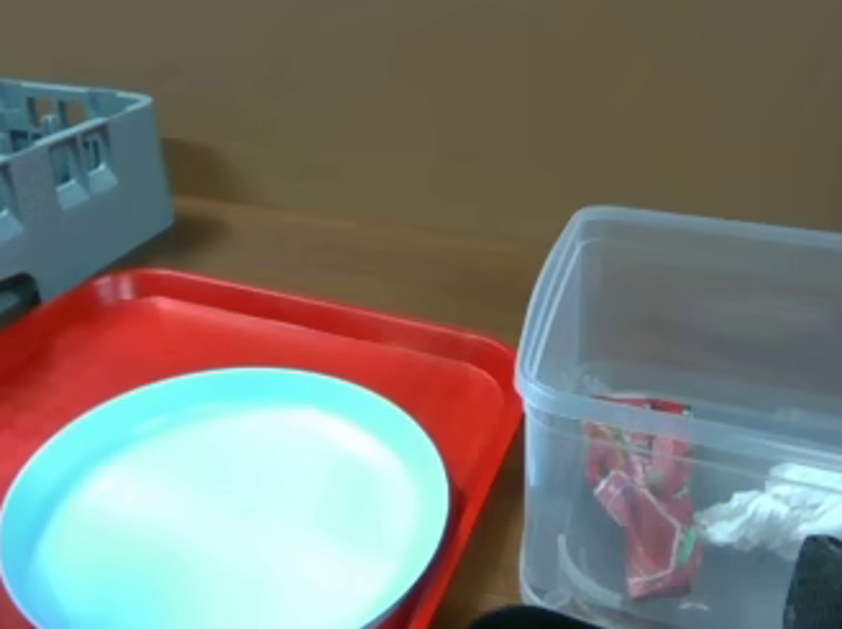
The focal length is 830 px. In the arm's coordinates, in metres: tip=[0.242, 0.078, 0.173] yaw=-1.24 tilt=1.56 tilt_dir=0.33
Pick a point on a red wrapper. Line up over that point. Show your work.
Red wrapper: pixel (638, 464)
Spot straight below the gripper: below the picture
Gap right in the picture ≈ 0.083 m
Gap up in the picture ≈ 0.149 m
Picture right, in the arm's axes = (cos(yaw), sin(yaw)) = (cos(-1.24), sin(-1.24)) = (0.325, -0.946)
Picture up, in the arm's axes = (-sin(yaw), cos(yaw)) = (0.946, 0.325)
Move = gap right · picture right + gap up · picture up = 0.083 · (0.325, -0.946) + 0.149 · (0.946, 0.325) = (0.168, -0.030) m
Goal = tip + move = (0.242, 0.078) + (0.168, -0.030) = (0.410, 0.048) m
Length of the move = √(0.168² + (-0.030)²) = 0.171 m
Already lined up (within 0.02 m)? 0.171 ≥ 0.02, so no
